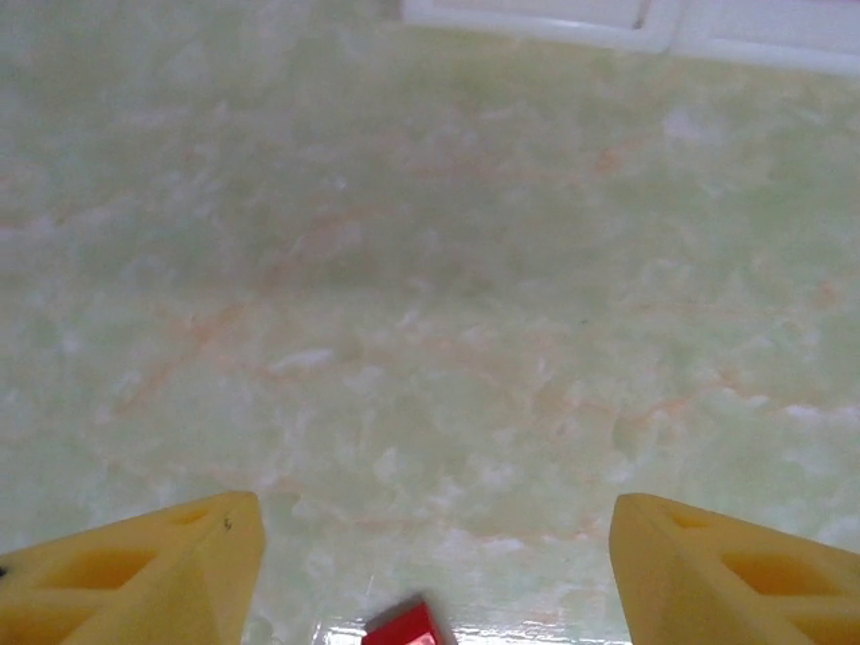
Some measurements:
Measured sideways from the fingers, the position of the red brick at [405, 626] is 13 millimetres left.
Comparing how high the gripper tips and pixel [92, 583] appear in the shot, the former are higher.
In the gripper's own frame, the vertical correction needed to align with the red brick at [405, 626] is 149 millimetres down.
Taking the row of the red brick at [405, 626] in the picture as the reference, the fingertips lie above it.
